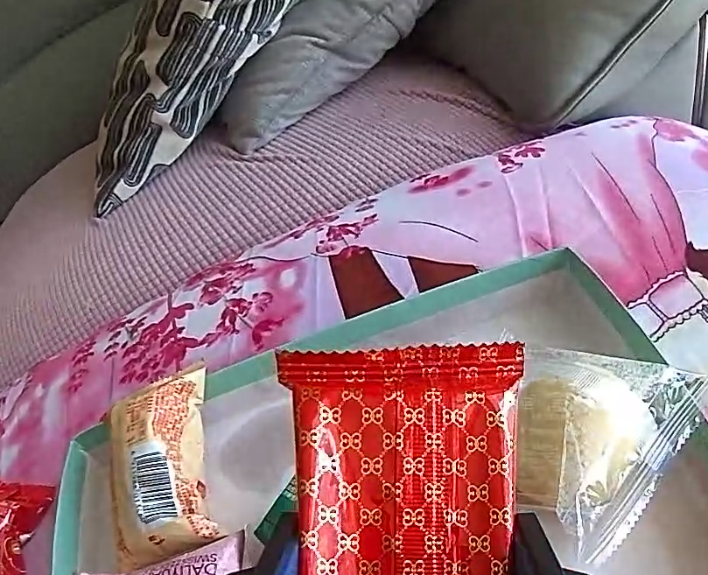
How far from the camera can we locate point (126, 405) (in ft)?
0.791

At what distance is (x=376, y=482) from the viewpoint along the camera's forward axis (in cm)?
10.4

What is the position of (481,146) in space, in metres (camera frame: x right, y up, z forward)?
(0.107, 0.125, 0.448)

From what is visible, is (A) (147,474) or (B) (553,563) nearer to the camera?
(B) (553,563)

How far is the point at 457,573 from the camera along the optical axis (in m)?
0.093

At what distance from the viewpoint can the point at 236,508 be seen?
0.776ft

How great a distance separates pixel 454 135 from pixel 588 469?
353 millimetres

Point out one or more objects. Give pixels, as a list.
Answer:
- clear-wrapped pale cake (594, 442)

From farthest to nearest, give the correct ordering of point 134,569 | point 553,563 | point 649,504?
point 134,569, point 649,504, point 553,563

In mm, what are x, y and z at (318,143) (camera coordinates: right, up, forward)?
(-33, 130, 475)

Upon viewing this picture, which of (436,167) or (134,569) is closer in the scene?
(134,569)

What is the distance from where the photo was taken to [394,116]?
1.565 feet

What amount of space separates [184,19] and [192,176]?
0.500ft

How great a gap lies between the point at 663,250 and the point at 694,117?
0.309m

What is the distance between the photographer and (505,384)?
0.109 m

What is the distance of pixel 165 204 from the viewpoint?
482 millimetres

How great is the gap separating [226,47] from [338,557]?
446 millimetres

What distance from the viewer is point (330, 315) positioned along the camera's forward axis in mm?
314
